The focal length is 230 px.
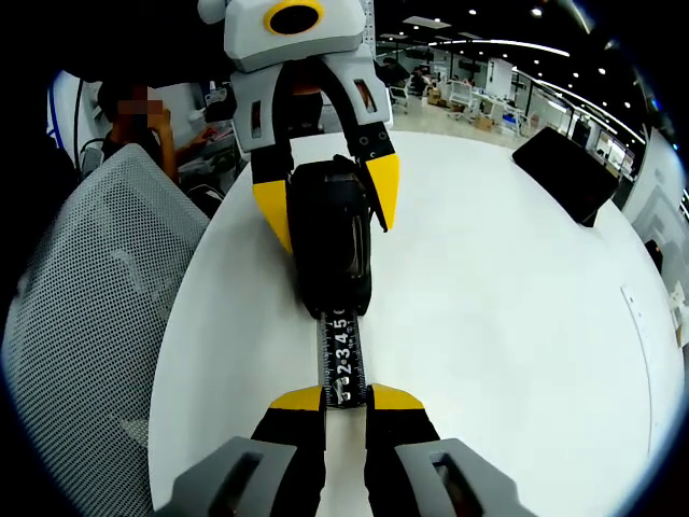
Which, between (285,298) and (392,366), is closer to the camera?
(392,366)

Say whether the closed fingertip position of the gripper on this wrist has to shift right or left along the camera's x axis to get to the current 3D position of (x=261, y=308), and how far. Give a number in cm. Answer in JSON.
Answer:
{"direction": "left", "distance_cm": 6.8}

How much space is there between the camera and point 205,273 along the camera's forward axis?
0.186 m

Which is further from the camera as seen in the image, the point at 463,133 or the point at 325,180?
the point at 463,133

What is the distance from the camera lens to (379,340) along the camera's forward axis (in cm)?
14.3

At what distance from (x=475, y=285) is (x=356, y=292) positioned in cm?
10.1

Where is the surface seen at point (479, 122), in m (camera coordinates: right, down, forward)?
(2.172, -2.468, 2.643)

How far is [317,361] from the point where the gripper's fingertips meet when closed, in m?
0.026

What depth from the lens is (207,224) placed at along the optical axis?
260 millimetres

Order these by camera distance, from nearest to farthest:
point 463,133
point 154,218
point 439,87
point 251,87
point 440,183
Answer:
point 251,87 → point 154,218 → point 440,183 → point 463,133 → point 439,87

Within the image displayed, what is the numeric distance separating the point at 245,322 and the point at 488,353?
0.577 ft

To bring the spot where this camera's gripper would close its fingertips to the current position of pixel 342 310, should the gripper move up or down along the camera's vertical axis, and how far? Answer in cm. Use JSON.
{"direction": "up", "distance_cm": 3.8}

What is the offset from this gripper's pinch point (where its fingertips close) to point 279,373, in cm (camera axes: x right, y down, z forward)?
(-4.7, 0.2, 0.6)

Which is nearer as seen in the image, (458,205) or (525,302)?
(525,302)

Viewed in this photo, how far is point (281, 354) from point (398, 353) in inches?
3.00

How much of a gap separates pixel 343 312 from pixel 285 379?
0.058 meters

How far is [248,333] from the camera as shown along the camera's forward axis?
0.490 ft

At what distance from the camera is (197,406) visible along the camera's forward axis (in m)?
0.113

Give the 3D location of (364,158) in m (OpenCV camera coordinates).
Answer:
(0.011, -0.068, 0.123)

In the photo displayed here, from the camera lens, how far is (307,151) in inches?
14.87

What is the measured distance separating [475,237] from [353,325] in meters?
0.151

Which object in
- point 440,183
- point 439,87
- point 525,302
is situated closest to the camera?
point 525,302

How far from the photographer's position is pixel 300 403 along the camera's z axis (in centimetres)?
8.2

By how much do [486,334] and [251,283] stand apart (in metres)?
0.186

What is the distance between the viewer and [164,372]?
0.126 metres

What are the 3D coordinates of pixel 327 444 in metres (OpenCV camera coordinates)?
(-0.011, 0.098, 0.104)

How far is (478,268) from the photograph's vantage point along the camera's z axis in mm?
174
